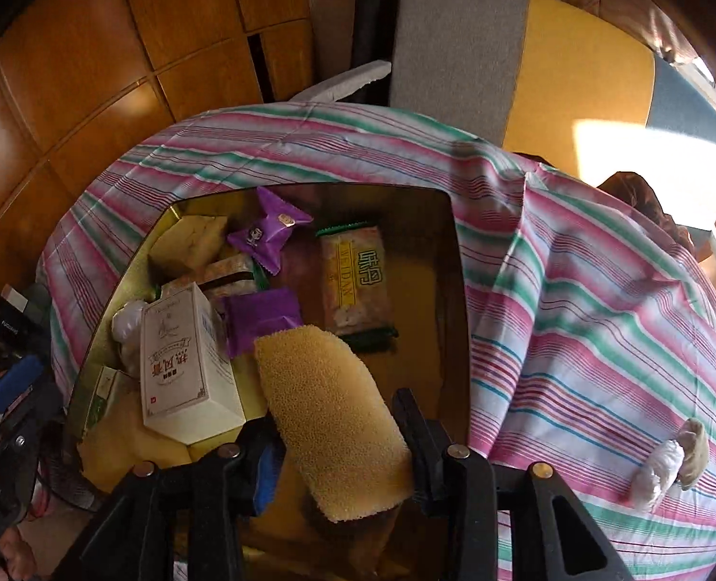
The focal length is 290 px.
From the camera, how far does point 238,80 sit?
78.1 centimetres

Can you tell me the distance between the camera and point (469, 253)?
0.799 ft

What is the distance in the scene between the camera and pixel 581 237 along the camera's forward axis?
0.256 m

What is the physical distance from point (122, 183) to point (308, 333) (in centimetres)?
60.3

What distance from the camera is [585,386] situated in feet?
0.561

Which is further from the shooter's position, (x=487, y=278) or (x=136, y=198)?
(x=136, y=198)

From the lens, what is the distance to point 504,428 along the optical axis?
16.7cm

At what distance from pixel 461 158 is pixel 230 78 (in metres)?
0.907

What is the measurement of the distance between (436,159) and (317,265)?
210 mm

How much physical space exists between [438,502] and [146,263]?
0.292m

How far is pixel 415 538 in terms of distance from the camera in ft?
0.421

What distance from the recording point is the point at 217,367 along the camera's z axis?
0.162 meters

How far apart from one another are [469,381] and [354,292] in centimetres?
10.2

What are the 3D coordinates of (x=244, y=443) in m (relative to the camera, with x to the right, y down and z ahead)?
(-0.033, 0.045, 0.073)

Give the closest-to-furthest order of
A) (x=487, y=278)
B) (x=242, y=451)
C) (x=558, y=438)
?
(x=242, y=451), (x=558, y=438), (x=487, y=278)

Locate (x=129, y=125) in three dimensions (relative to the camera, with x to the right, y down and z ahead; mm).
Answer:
(-624, -489, 534)

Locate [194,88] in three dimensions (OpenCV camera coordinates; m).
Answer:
(-0.499, -0.662, 0.659)

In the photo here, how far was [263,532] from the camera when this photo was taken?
0.133 m

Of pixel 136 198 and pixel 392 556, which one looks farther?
pixel 136 198

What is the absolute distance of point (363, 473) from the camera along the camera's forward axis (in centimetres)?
7.0

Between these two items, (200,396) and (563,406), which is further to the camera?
(563,406)

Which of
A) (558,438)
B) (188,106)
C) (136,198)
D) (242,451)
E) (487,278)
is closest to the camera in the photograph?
(242,451)

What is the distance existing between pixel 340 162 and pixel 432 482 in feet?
1.132
